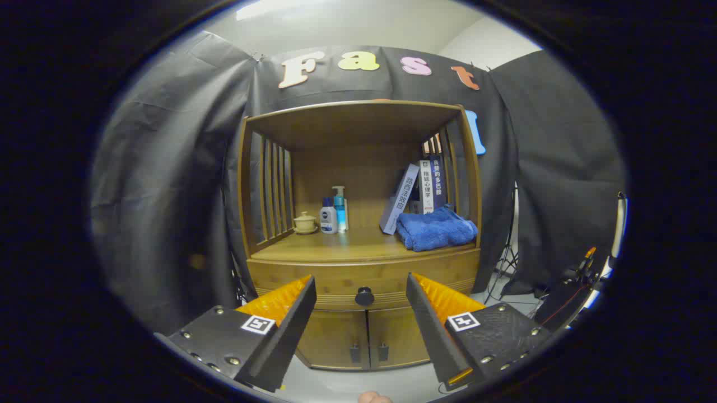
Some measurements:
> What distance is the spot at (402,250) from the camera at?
about 380 mm
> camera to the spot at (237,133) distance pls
about 645 mm
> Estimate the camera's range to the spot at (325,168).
about 683 mm
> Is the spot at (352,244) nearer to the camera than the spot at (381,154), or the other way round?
the spot at (352,244)
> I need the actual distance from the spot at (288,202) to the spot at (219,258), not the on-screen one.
about 449 mm
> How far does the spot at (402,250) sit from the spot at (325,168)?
about 473 mm
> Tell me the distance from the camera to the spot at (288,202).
about 634 mm
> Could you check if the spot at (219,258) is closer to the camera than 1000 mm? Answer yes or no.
yes
